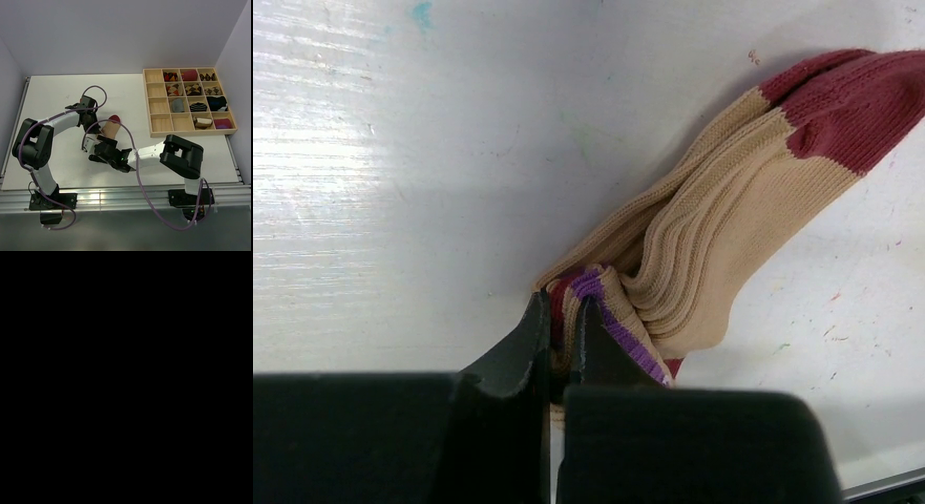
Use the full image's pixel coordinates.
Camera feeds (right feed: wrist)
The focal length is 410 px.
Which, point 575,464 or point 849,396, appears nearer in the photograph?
point 575,464

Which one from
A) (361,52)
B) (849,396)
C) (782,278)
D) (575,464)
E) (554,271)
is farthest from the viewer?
(849,396)

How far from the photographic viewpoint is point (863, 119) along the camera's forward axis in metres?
0.139

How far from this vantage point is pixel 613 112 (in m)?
0.133

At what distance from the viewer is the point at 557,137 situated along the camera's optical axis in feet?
0.433

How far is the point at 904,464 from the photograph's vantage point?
0.412 meters

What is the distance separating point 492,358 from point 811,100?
4.85 inches

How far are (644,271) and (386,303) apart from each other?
95mm

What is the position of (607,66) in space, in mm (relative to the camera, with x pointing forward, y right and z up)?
(125, 6, 57)

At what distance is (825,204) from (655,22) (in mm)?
93

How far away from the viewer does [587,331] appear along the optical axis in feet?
0.343

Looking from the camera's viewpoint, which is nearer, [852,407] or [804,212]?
[804,212]

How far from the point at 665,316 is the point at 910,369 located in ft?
0.840

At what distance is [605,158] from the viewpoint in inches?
5.55

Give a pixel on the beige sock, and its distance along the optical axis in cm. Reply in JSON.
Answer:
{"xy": [725, 200], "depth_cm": 14.8}

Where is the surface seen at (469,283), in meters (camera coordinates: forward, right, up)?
(0.152, -0.044, -0.011)

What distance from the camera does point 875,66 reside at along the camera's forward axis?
126mm

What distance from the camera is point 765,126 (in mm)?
134
